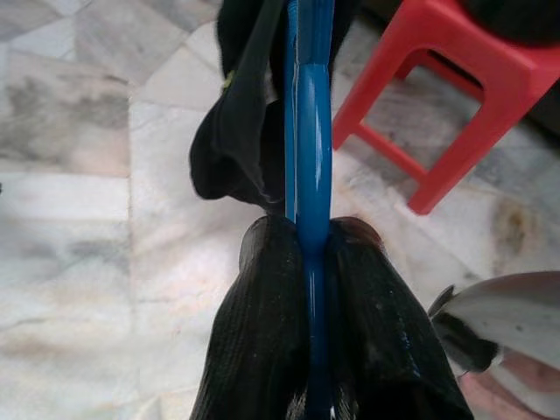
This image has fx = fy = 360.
which is nearer, the surface at [534, 97] or the surface at [498, 352] -> Checking the surface at [534, 97] against the surface at [498, 352], the one with less depth is the surface at [498, 352].
Need to know if the surface at [93, 384] is further from the camera than the surface at [385, 162]. -> no
Who's closer to the camera, the surface at [356, 164] or the surface at [316, 96]? -> The surface at [356, 164] and the surface at [316, 96] differ in depth, and the closer of them is the surface at [316, 96].
If I'm looking through this camera, how far away is the surface at [82, 44]? Answer in centimeters. -> The surface at [82, 44] sits 96.9 centimeters from the camera.
